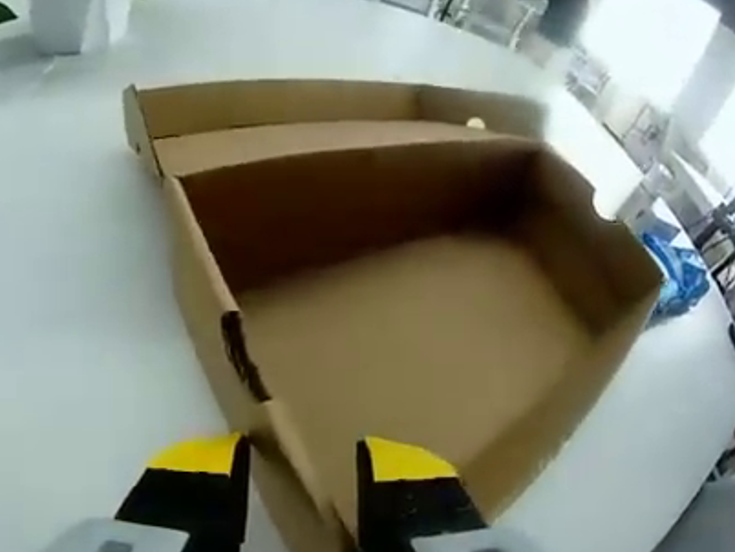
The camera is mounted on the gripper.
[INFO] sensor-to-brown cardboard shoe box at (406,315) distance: 23.1 cm
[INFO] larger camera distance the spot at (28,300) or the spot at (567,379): the spot at (567,379)
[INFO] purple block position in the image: purple block not visible
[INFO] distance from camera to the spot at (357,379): 19.5 cm
